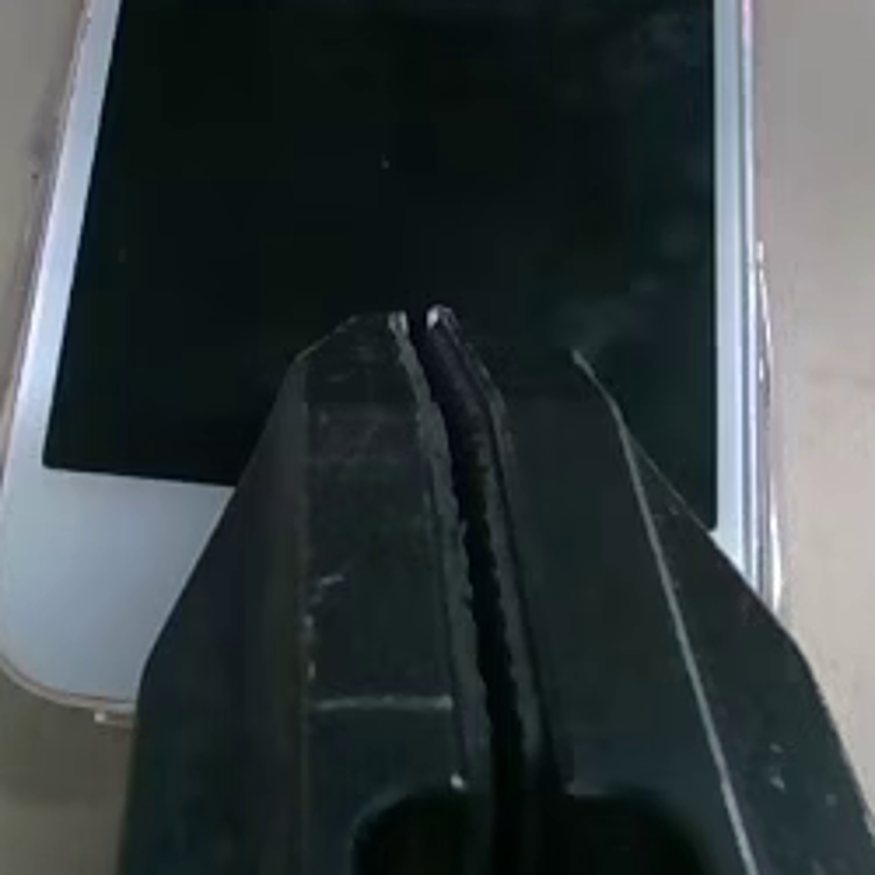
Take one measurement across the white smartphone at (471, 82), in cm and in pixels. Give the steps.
True span: about 5.5 cm
Opposite edges: (67, 96), (745, 73)
Apparent span = sqrt((745 - 67)^2 + (96 - 73)^2) = 678 px
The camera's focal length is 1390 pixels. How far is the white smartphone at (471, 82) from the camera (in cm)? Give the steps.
Depth = focal length * true span / apparent span = 1390 * 5.5 / 678 = 11.3 cm
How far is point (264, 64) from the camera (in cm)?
11.2
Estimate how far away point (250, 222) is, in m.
0.107
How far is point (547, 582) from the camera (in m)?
0.064
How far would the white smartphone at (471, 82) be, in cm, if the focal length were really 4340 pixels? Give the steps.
Depth = focal length * true span / apparent span = 4340 * 5.5 / 678 = 35.2 cm
